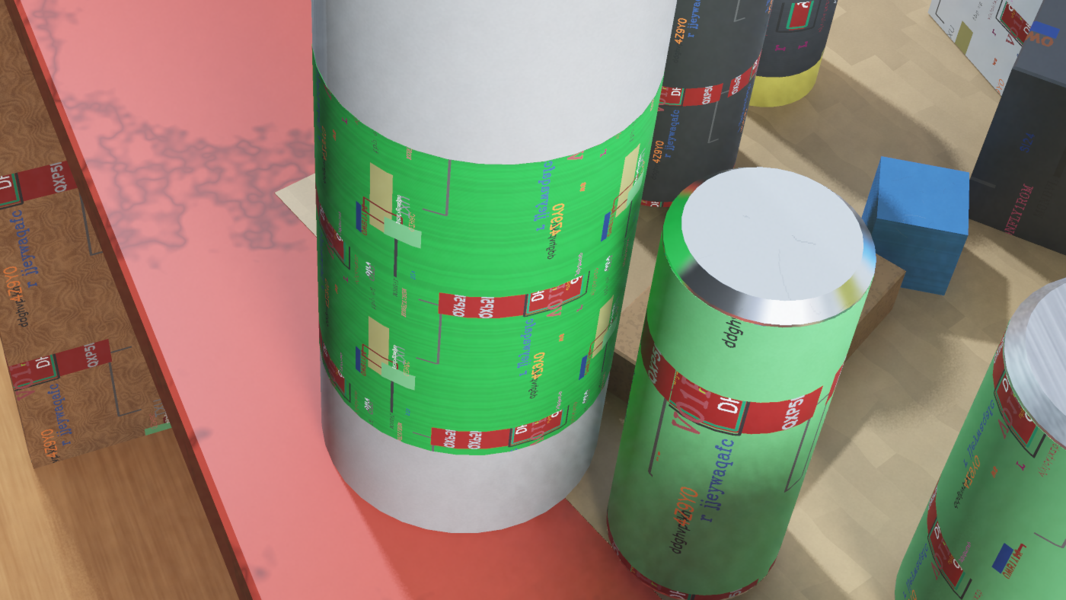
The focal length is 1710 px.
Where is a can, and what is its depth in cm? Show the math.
Pixel: (734, 377)
Edges: (638, 352), (824, 416)
Apparent size = sqrt((824 - 638)^2 + (416 - 352)^2) = 197 px
Actual size: about 5.1 cm
Distance from the camera = focal length * actual size / apparent size = 1710 * 5.1 / 197 = 44.3 cm
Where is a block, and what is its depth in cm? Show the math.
Pixel: (919, 220)
Edges: (903, 287), (926, 164)
Apparent size = sqrt((926 - 903)^2 + (287 - 164)^2) = 125 px
Actual size: about 4.3 cm
Distance from the camera = focal length * actual size / apparent size = 1710 * 4.3 / 125 = 58.8 cm
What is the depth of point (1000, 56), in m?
0.657
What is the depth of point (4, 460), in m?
1.537
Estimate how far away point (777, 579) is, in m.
0.511
